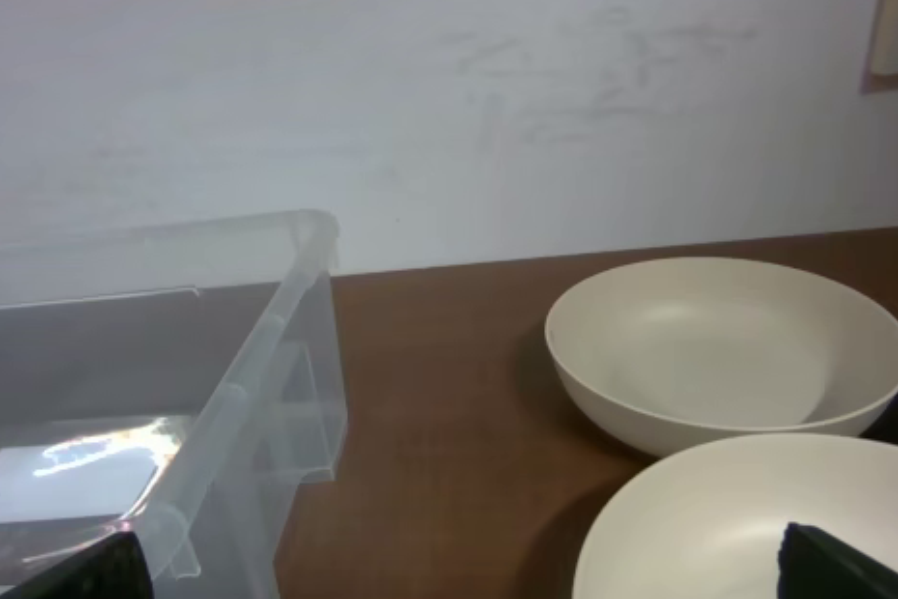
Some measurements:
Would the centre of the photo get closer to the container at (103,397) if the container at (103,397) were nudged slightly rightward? Yes.
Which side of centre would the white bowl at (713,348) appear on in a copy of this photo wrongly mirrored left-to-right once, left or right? Left.
